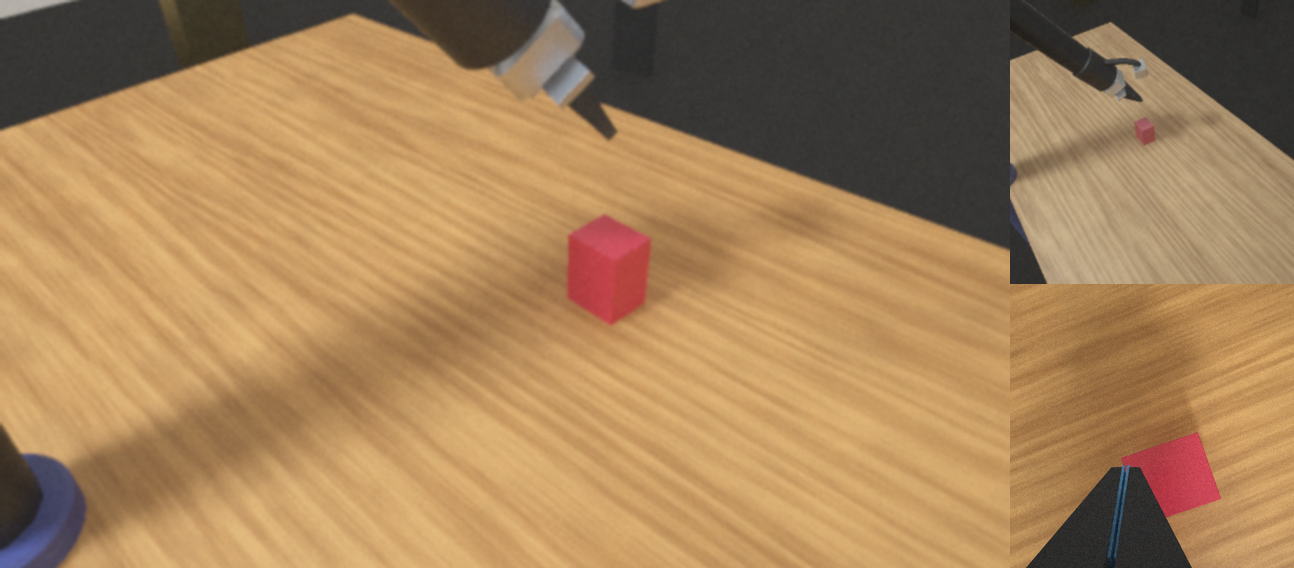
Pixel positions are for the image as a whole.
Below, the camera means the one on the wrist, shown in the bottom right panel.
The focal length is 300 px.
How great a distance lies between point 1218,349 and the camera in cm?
22.2

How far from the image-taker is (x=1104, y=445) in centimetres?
21.9

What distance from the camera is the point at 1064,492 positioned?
217mm

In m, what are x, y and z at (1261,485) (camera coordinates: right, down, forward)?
(0.076, 0.042, 0.207)

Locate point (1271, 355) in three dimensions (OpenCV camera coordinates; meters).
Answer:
(0.087, -0.051, 0.218)

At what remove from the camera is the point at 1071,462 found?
0.721 feet

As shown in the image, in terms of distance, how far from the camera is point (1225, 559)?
203 millimetres

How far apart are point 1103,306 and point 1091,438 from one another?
0.330 ft

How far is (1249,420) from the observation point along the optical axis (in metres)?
0.214

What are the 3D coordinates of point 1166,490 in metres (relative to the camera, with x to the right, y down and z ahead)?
(0.007, 0.033, 0.156)

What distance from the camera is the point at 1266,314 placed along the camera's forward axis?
22.3 cm

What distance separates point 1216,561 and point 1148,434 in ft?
0.324

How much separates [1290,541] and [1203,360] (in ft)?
0.459

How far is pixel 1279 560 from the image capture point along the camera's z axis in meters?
0.200

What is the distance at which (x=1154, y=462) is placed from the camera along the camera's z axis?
0.519 ft

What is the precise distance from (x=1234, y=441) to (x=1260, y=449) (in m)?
0.019
